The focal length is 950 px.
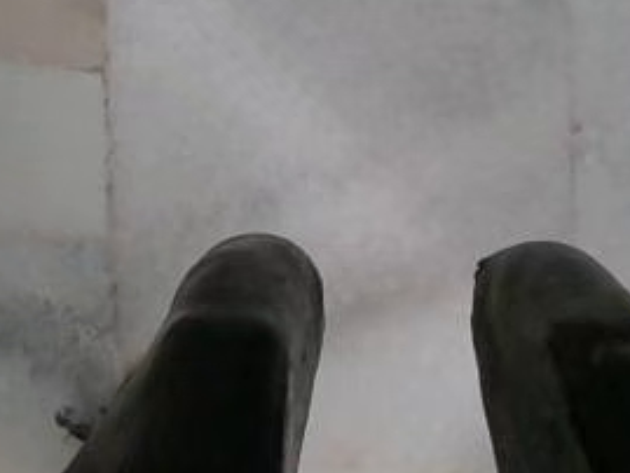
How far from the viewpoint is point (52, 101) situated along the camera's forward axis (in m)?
0.650

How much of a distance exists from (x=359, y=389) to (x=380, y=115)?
19.5 centimetres

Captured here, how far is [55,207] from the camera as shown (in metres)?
0.654

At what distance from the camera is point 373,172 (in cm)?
66.6

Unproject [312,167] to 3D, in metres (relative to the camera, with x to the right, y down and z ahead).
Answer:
(-0.002, -0.048, 0.663)

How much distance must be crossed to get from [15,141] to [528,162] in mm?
360

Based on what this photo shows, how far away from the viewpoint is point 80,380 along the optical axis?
2.175 feet

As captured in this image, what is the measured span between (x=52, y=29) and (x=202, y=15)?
10.3cm

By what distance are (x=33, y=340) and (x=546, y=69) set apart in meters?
0.409

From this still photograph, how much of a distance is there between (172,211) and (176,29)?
0.415 feet

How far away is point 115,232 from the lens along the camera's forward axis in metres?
0.657

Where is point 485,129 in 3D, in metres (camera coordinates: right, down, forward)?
(0.121, -0.076, 0.670)

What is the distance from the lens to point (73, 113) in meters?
0.651

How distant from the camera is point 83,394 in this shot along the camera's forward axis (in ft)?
2.178

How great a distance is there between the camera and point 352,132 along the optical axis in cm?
66.4

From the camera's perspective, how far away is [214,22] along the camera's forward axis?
25.69 inches

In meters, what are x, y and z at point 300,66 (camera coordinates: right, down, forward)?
(-0.010, -0.118, 0.659)
